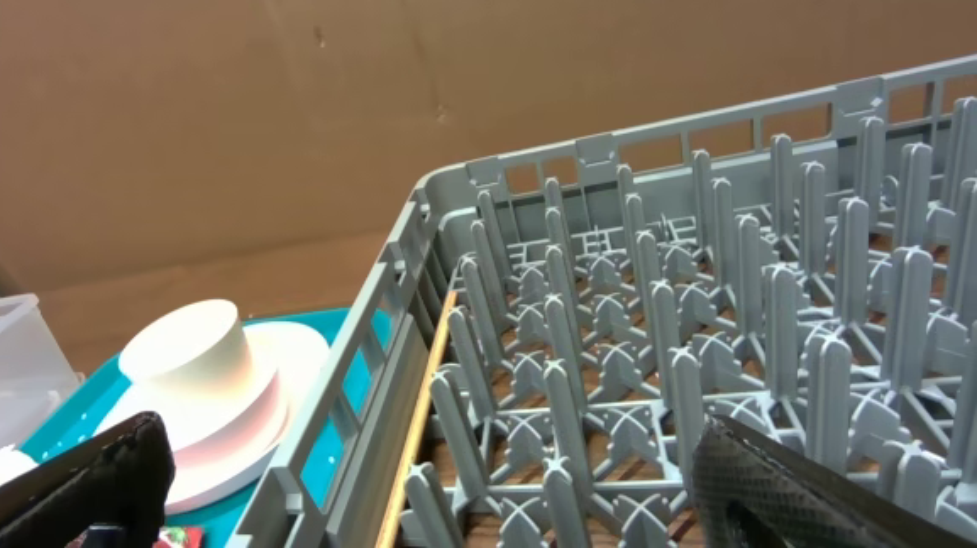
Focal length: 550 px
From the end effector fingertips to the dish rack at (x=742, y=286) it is 29.2 cm.
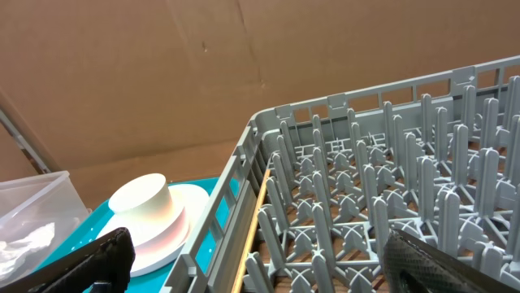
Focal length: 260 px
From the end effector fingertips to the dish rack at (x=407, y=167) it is 29.3 cm.
